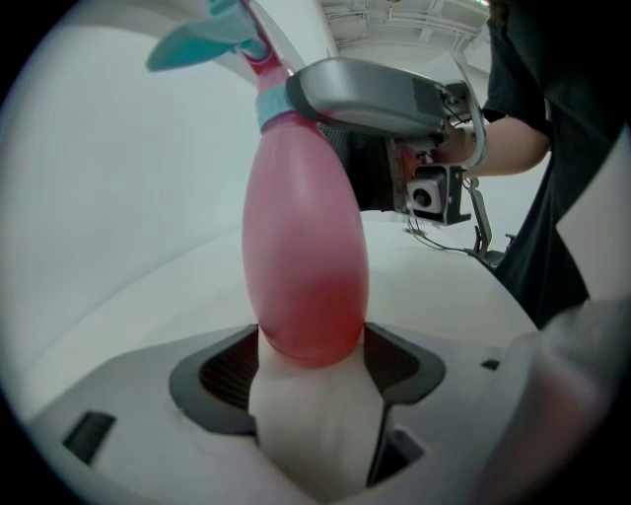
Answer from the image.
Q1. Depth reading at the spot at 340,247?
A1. about 76 millimeters

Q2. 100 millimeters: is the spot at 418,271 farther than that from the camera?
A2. yes

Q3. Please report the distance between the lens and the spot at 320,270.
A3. about 74 millimeters

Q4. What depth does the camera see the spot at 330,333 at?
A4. about 87 millimeters

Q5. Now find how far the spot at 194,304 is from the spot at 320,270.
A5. about 179 millimeters

